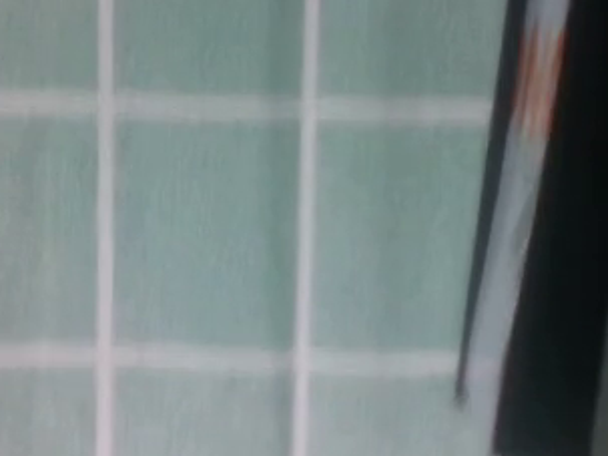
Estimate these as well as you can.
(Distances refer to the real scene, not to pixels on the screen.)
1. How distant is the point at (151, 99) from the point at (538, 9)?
roughly 7.3 centimeters
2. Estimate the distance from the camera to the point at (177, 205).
Looks like 23.0 centimeters.
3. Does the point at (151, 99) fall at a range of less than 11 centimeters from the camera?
Nope
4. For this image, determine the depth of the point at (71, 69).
Close to 22.5 centimeters.
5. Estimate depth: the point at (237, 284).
About 23.3 centimeters.
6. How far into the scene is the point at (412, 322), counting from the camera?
I'd estimate 23.4 centimeters.
